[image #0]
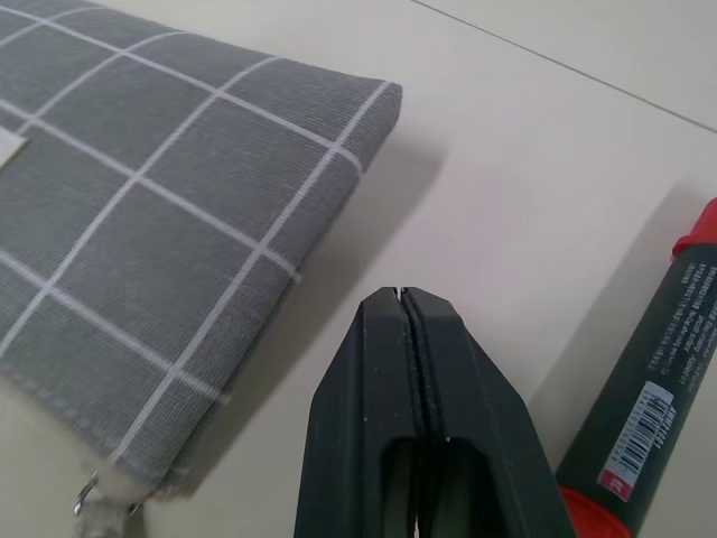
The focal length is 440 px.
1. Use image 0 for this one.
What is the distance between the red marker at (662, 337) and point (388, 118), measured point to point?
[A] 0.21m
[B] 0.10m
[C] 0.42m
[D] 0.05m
B
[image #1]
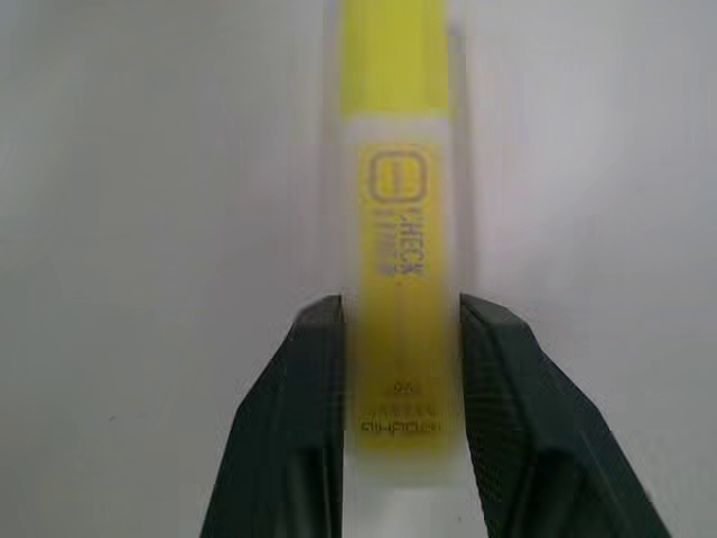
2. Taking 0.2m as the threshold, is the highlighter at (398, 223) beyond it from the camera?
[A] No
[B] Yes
A
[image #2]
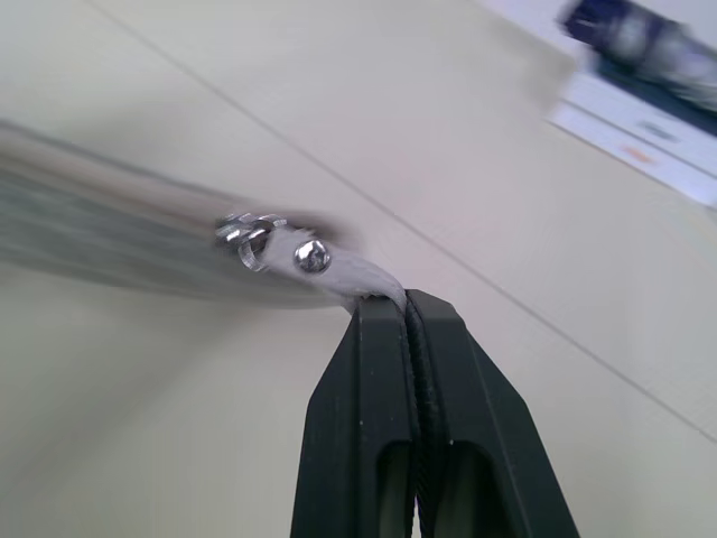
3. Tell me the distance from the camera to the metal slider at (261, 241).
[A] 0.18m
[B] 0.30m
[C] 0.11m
C
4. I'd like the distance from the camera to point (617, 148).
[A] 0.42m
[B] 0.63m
A
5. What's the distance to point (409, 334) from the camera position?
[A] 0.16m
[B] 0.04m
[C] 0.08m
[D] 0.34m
C
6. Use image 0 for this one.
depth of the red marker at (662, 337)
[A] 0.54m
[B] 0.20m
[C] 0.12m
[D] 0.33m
C
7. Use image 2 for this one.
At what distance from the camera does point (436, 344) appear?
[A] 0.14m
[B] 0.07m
B
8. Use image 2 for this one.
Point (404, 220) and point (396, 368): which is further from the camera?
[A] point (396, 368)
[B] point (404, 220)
B
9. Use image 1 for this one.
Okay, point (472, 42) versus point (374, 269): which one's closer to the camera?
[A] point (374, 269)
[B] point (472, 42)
A
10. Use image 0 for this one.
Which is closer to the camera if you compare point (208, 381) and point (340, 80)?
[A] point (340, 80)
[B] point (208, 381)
B
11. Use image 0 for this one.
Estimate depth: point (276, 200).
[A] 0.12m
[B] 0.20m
A
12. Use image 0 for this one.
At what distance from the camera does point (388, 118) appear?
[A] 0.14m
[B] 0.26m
A
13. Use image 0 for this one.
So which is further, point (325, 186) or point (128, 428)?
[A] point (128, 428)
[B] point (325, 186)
B
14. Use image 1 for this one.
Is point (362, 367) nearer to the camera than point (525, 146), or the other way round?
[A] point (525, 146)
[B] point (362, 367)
B
